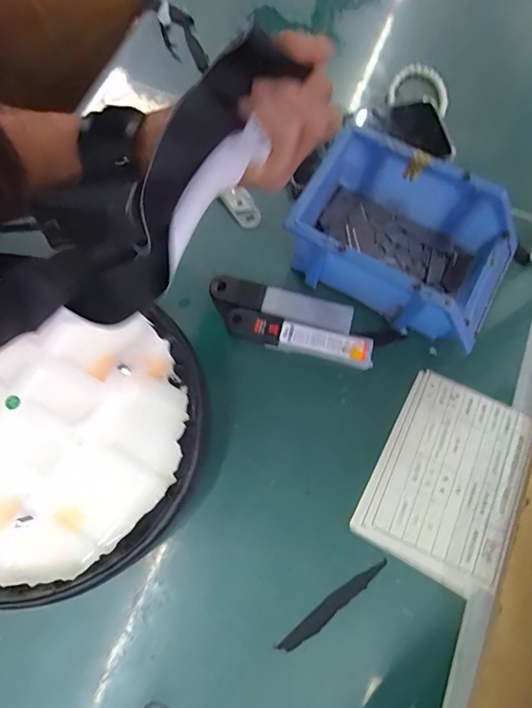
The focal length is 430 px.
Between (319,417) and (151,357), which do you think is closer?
(151,357)

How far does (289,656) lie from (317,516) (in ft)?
0.322

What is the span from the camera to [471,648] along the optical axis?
313mm

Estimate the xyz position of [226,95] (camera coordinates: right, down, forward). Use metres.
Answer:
(-0.022, -0.147, 0.242)

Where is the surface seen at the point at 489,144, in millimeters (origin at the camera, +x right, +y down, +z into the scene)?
(362, -340, 693)

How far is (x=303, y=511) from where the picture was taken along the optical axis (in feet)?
1.122

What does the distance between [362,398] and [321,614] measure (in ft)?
0.554

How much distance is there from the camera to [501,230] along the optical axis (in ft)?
1.194

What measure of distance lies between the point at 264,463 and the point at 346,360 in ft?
0.368

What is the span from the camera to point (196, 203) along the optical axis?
265 mm

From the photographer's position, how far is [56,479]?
0.965 ft

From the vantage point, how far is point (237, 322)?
1.233 ft

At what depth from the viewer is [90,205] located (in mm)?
243

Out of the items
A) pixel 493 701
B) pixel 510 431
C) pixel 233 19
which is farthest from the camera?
pixel 233 19

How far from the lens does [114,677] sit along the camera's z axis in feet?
0.990

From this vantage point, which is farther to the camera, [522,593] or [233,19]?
[233,19]

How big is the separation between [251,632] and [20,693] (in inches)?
6.50

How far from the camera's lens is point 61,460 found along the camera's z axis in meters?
0.297

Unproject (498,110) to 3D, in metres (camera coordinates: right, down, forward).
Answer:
(0.332, -0.348, 0.611)

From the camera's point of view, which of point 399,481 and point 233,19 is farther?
point 233,19

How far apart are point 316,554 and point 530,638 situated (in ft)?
0.536

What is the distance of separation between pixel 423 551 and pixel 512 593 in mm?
68

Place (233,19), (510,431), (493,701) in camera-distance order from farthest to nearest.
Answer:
(233,19)
(510,431)
(493,701)
